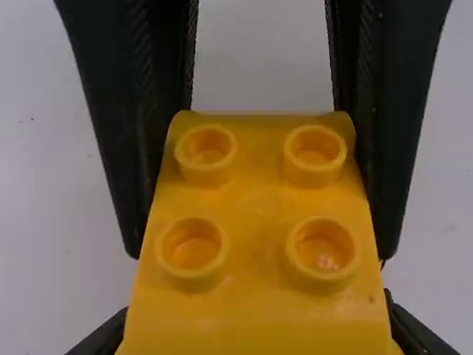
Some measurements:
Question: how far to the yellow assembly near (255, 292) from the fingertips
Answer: Around 4.6 cm

